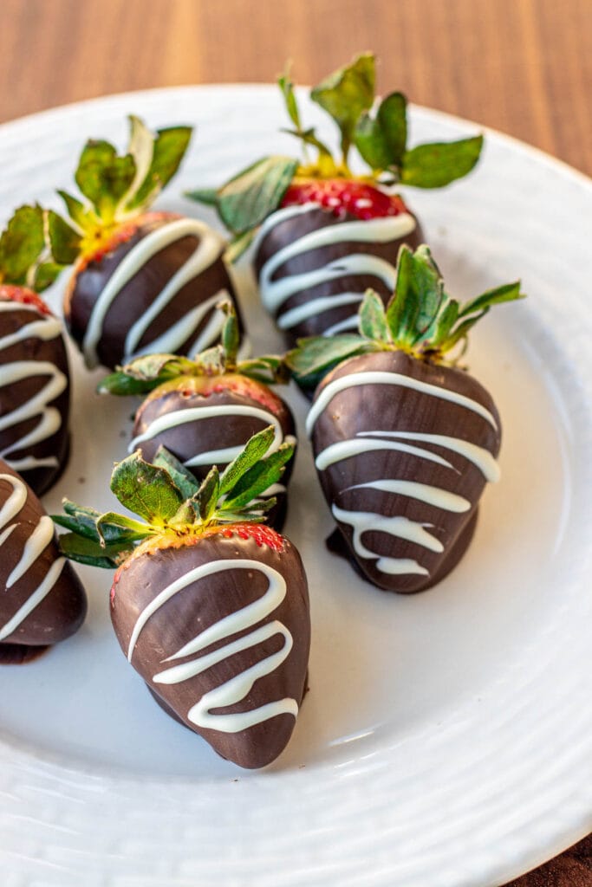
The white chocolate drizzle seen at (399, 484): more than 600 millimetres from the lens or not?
no
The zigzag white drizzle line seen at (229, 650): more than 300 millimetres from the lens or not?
no
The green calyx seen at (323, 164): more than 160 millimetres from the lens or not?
yes
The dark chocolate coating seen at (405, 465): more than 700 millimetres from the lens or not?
no
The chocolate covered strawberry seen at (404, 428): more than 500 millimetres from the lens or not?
no
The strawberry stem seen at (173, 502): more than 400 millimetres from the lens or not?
no
